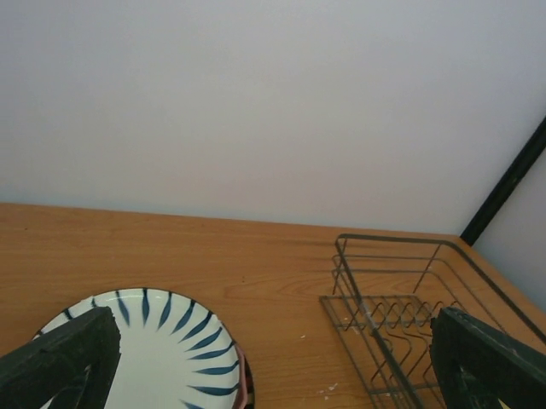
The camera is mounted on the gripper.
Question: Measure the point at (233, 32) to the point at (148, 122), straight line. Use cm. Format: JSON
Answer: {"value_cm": 19.8}

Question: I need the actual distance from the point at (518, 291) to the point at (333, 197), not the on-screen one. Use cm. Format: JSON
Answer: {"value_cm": 47.8}

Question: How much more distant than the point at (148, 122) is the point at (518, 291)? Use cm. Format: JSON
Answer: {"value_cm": 20.1}

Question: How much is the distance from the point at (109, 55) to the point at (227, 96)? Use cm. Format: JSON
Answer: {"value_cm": 18.4}

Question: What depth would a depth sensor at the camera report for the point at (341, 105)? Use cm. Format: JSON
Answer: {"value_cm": 62.2}

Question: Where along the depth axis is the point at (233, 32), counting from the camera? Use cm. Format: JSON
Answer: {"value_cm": 51.0}

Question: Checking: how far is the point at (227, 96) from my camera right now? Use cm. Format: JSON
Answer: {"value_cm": 56.1}

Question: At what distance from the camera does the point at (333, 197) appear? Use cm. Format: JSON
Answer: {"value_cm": 74.0}

